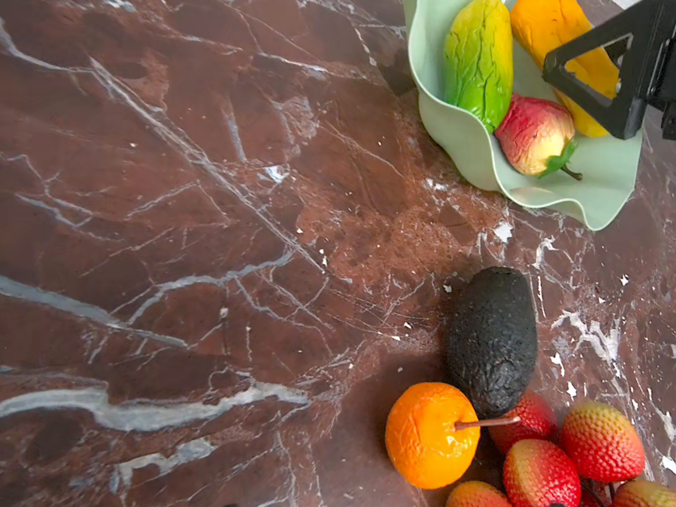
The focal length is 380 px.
In the image, the red strawberry @ (533, 134) is, relative to the orange @ (430, 434), on the right.
The orange @ (430, 434) is the target; the vertical direction the red strawberry @ (533, 134) needs to travel in the image is down.
Pushing the red strawberry @ (533, 134) to the orange @ (430, 434) moves it, in depth from the camera, closer
